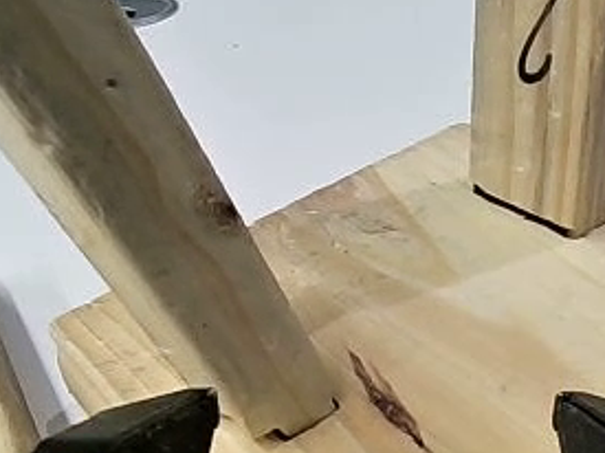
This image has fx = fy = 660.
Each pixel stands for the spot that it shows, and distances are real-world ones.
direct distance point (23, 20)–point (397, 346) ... 86 mm
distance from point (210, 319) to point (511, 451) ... 59 mm
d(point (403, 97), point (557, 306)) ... 176 mm
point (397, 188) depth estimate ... 189 mm
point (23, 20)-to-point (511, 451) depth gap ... 22 mm
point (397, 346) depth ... 140 mm
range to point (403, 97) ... 302 mm
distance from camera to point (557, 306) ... 142 mm
